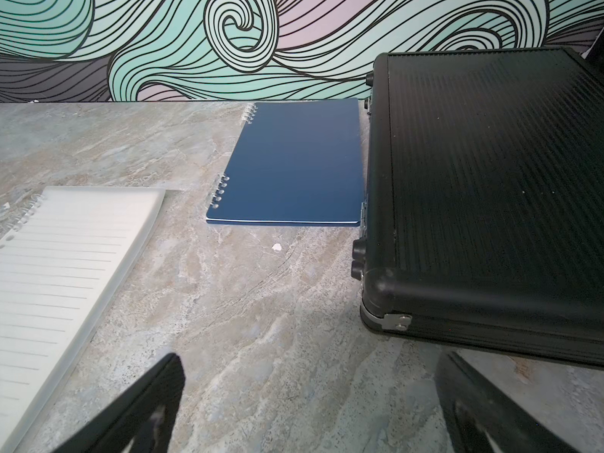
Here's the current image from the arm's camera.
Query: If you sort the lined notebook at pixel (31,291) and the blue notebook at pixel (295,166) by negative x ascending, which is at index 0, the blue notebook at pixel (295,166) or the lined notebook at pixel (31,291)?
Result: The blue notebook
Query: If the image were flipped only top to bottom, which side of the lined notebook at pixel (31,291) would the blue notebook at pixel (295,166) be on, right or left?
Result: Right
